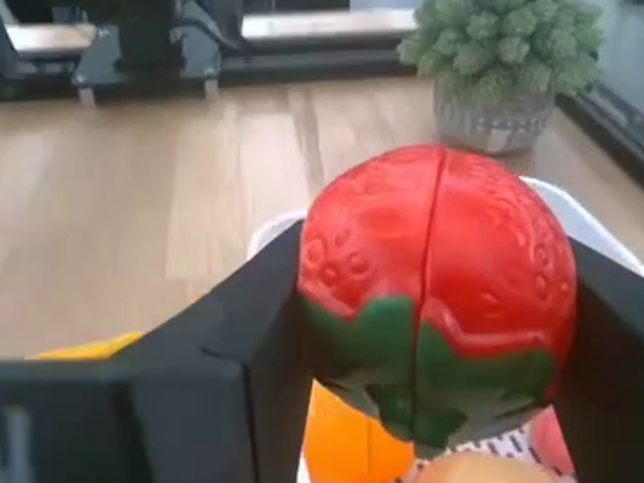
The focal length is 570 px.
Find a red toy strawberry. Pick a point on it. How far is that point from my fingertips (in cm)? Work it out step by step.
Where the fingertips would meet: pixel (417, 262), depth ≈ 10.9 cm
Red toy strawberry: pixel (438, 291), depth ≈ 7.1 cm
Ahead = object depth - fingertip depth = 7.1 - 10.9 = -3.8 cm
Right of the fingertips ≈ -0.1 cm
Down from the fingertips ≈ -0.3 cm
Distance = √(ahead² + right² + down²) = √((-3.8)² + (-0.1)² + (-0.3)²) = 3.8 cm
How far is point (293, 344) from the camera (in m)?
0.079
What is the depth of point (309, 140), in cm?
46.8
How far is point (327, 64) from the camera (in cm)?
55.4
